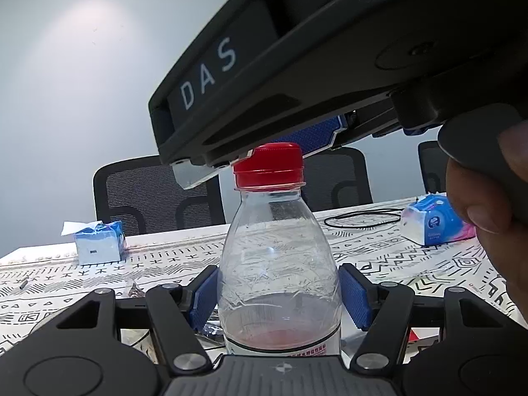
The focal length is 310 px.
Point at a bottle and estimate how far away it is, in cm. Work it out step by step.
Position in the image: (278, 286)
Edge pixels: (223, 249), (330, 249)
Span in pixels = 330 − 223 = 107 px
True span ≈ 4.8 cm
Distance = focal length × true span ÷ span in pixels = 310 × 4.8 ÷ 107 = 13.9 cm
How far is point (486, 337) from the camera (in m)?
0.061
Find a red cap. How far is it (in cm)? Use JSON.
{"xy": [274, 167], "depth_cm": 13.2}
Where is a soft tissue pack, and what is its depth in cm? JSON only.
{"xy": [429, 222], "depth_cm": 52.4}
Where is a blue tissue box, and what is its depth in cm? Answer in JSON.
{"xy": [102, 243], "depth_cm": 53.4}
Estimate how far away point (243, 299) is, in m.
0.129
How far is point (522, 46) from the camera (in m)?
0.047
